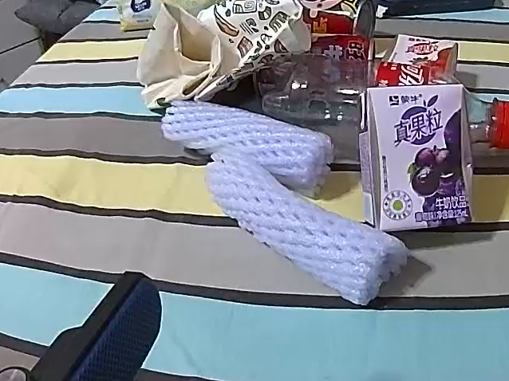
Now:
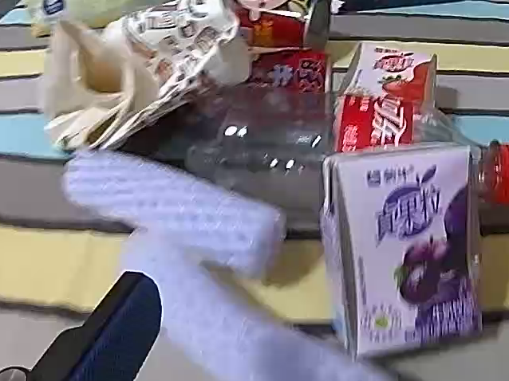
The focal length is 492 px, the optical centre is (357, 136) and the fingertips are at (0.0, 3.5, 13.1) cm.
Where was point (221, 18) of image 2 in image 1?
[290, 5]
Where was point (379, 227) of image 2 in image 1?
[397, 135]
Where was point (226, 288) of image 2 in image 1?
[287, 187]
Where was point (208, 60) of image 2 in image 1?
[281, 33]
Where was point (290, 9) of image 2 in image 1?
[342, 9]
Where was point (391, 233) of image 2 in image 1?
[406, 140]
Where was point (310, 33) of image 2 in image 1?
[358, 28]
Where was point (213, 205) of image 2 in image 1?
[280, 132]
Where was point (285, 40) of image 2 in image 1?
[337, 31]
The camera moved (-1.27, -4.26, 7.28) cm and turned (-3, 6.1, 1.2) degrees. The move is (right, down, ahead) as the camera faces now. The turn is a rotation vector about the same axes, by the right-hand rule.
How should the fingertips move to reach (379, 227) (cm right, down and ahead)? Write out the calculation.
Match in image 1: (397, 135)
Lens distortion: small
With the camera's turn undone = (397, 135) rotated by (3, -6.1, -1.2) degrees = (344, 109)
Shift in y = 109 − 227 = -118 px
Pixels from centre = 109 − 136 = -27 px
Depth = (focal length × move down − pixels from centre × move ahead) / shift = (492 × (-4.26) − (-27) × 7.28) / (-118) = (-2095.92 − (-196.56)) / (-118) = -1899.36 / (-118) = 16.1 cm
Right of the camera = (x − centre x) × depth / focal length = (379 − 357) × 16.1 / 492 = 0.7 cm
Down from the camera = (y − centre y) × depth / focal length = (227 − 136) × 16.1 / 492 = 3.0 cm
From the fingertips = (right, down, depth) − fingertips = (0.7, 3.0, 16.1) − (0.0, 3.5, 13.1) = (0.7, -0.5, 3.0) cm
Between the fingers? no
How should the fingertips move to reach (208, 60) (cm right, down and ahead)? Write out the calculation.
Match in image 1: (281, 33)
Lens distortion: small
With the camera's turn undone = (281, 33) rotated by (3, -6.1, -1.2) degrees = (222, 5)
Shift in y = 5 − 60 = -55 px
Pixels from centre = 5 − 136 = -131 px
Depth = (focal length × move down − pixels from centre × move ahead) / shift = (492 × (-4.26) − (-131) × 7.28) / (-55) = (-2095.92 − (-953.68)) / (-55) = -1142.24 / (-55) = 20.8 cm
Right of the camera ≈ -6.6 cm
Down from the camera ≈ -3.4 cm
From the fingertips = (right, down, depth) − fingertips = (-6.6, -3.4, 20.8) − (0.0, 3.5, 13.1) = (-6.6, -6.9, 7.7) cm
Between the fingers? no
